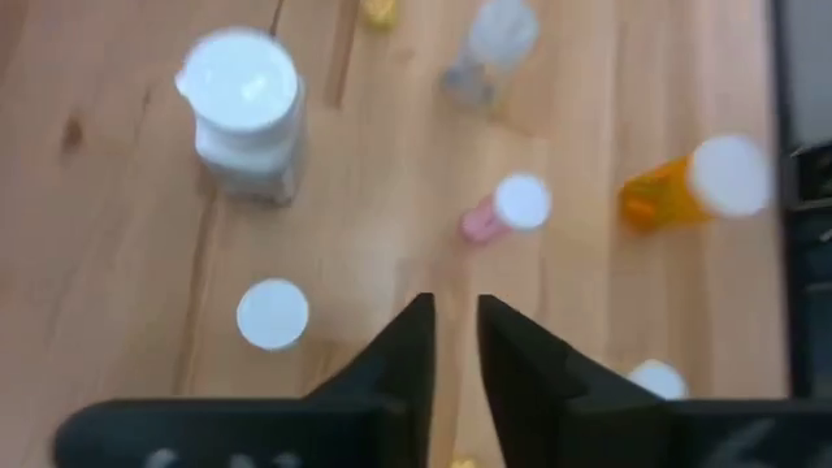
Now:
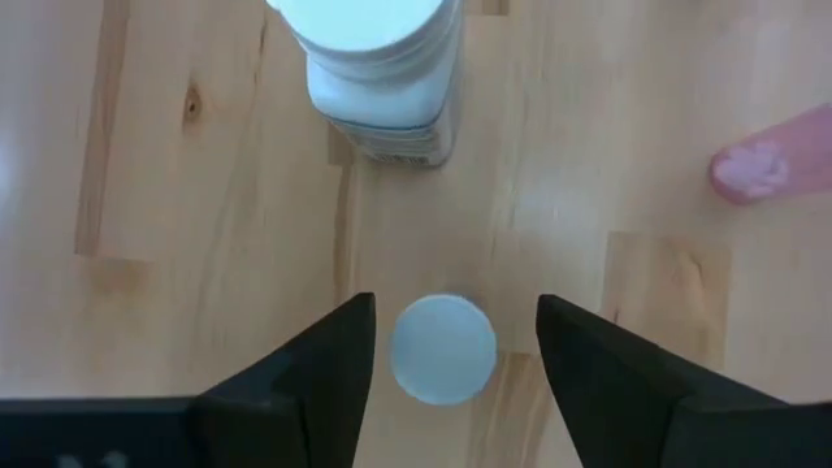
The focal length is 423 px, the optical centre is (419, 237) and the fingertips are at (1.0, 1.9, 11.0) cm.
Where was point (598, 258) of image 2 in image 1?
[391, 275]
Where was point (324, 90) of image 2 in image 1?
[209, 145]
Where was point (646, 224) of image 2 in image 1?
[421, 254]
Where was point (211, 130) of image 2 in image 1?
[90, 160]
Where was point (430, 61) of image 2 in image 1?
[283, 135]
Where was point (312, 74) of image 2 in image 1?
[200, 133]
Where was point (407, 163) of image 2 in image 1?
[260, 201]
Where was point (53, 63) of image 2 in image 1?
out of view
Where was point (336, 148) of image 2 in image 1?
[201, 184]
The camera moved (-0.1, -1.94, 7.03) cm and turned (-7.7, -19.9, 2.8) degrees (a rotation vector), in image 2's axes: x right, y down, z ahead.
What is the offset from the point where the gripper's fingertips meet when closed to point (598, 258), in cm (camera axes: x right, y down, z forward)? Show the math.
Same point in image 1: (391, 275)
Lens distortion: small
Corrected for the turn = (391, 275) rotated by (7.7, 19.9, -2.8) degrees = (542, 215)
Disparity in x = 542 - 598 = -56 px
Pixels from centre = 542 - 419 = 123 px
Depth = (focal length × move right - pixels from centre × move ahead) / disparity = (423 × (-0.1) - 123 × 7.03) / (-56) = (-42.3 - 864.69) / (-56) = -906.99 / (-56) = 16.2 cm
Right of the camera = (x - centre x) × depth / focal length = (598 - 419) × 16.2 / 423 = 6.9 cm
Down from the camera = (y - centre y) × depth / focal length = (258 - 237) × 16.2 / 423 = 0.8 cm
Offset = (right, down, depth) - fingertips = (6.9, 0.8, 16.2) - (1.0, 1.9, 11.0) = (5.9, -1.1, 5.2) cm
Is that point where the fingertips would close? no
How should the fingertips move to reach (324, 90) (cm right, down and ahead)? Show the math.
Same point in image 1: (209, 145)
Lens distortion: small
Corrected for the turn = (209, 145) rotated by (7.7, 19.9, -2.8) degrees = (362, 102)
Disparity in x = 362 - 324 = 38 px
Pixels from centre = 362 - 419 = -57 px
Depth = (focal length × move right - pixels from centre × move ahead) / disparity = (423 × (-0.1) - (-57) × 7.03) / 38 = (-42.3 - (-400.71)) / 38 = 358.41 / 38 = 9.4 cm
Right of the camera = (x - centre x) × depth / focal length = (324 - 419) × 9.4 / 423 = -2.1 cm
Down from the camera = (y - centre y) × depth / focal length = (90 - 237) × 9.4 / 423 = -3.3 cm
Offset = (right, down, depth) - fingertips = (-2.1, -3.3, 9.4) - (1.0, 1.9, 11.0) = (-3.1, -5.2, -1.6) cm
Is that point where the fingertips would close? no
